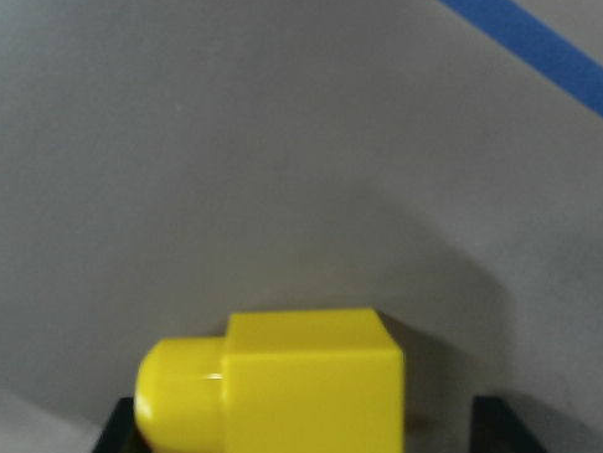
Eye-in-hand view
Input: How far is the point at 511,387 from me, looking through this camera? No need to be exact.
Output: 16 centimeters
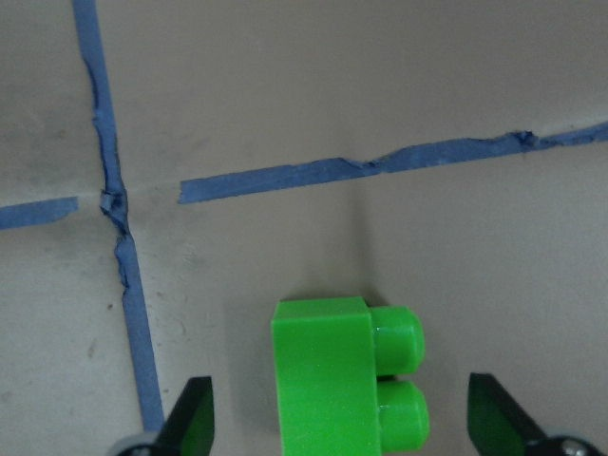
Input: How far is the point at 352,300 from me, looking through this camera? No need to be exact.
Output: 19 centimeters
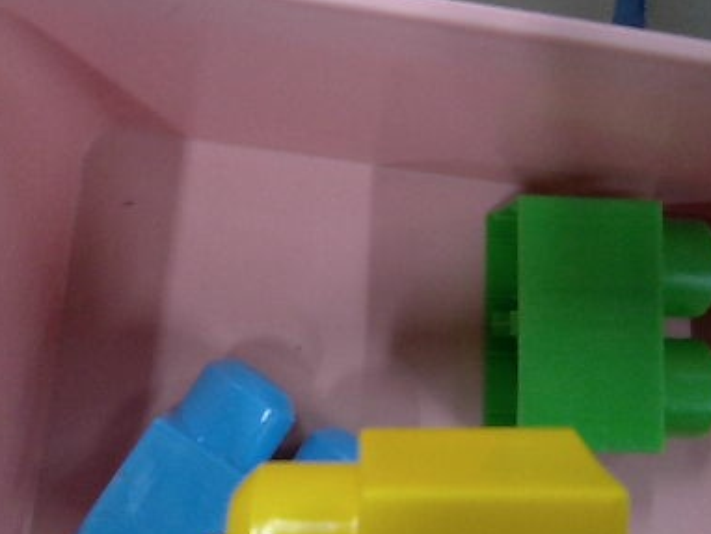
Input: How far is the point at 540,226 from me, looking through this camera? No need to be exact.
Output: 21 centimeters
